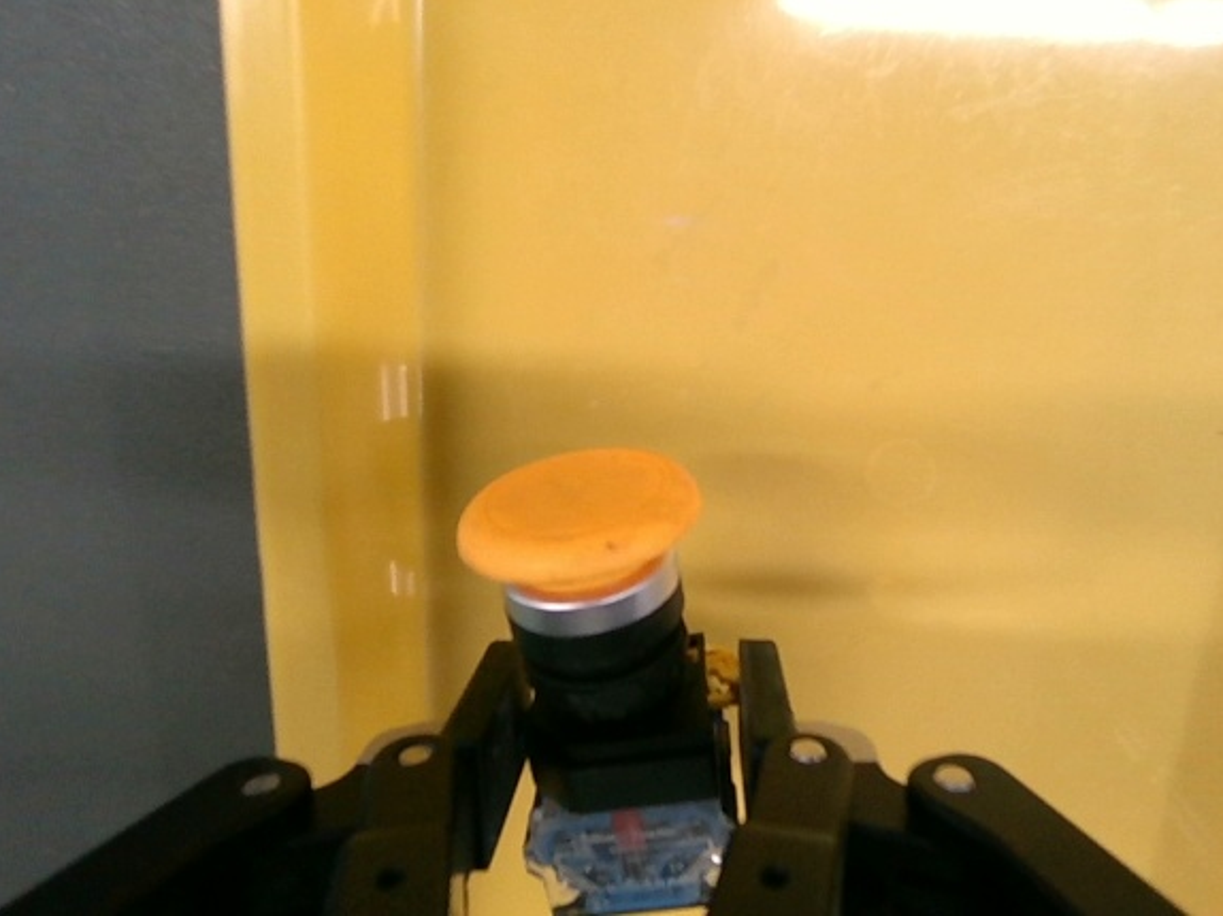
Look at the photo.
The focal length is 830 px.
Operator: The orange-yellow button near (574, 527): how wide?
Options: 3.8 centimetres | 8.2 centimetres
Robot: 3.8 centimetres
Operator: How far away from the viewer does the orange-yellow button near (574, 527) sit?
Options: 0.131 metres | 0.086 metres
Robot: 0.131 metres
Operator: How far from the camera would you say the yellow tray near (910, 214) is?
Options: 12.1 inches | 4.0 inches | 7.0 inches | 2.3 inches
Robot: 7.0 inches
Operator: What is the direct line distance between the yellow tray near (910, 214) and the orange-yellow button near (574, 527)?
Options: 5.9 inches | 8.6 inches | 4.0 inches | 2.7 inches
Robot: 4.0 inches
